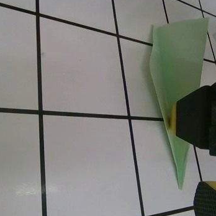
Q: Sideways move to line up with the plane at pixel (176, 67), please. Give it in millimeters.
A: The left/right displacement of the plane at pixel (176, 67) relative to the tool tip is 115 mm right.
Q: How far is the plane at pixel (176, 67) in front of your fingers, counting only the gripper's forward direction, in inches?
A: Measured along the approach axis, the fingertips are short of the plane at pixel (176, 67) by 9 in.
